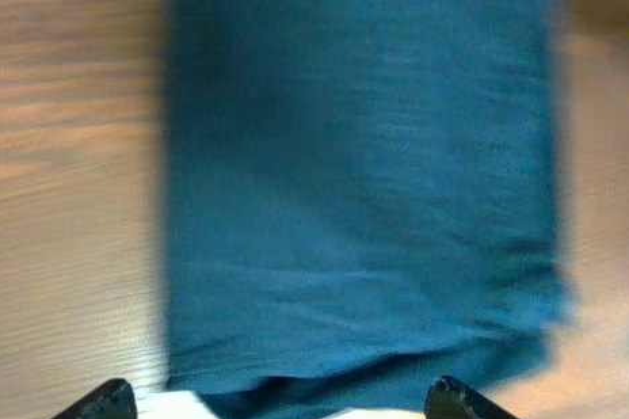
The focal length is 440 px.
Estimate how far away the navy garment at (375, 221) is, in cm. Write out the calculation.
Real size ≈ 25.9 cm
Edge pixels: (167, 221), (556, 221)
Apparent size = 556 - 167 = 389 px
Depth = focal length · real size / apparent size = 440 · 25.9 / 389 = 29.3 cm
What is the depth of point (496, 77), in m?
0.285
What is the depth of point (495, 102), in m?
0.286
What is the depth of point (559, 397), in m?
0.311
